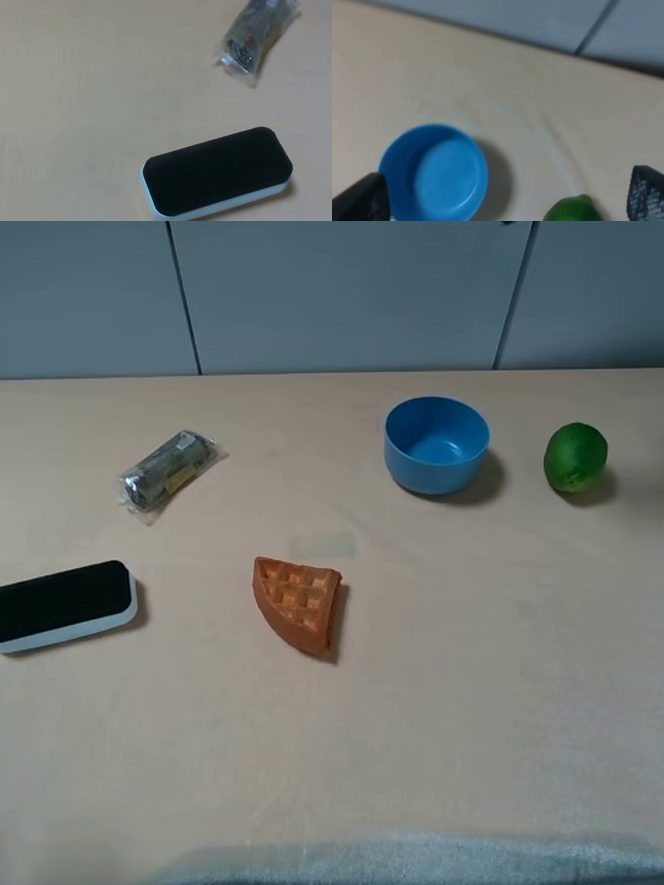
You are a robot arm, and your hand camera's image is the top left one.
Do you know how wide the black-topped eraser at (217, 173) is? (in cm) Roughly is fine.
7 cm

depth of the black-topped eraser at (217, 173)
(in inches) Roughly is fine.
13 in

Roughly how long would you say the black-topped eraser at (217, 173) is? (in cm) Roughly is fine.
14 cm

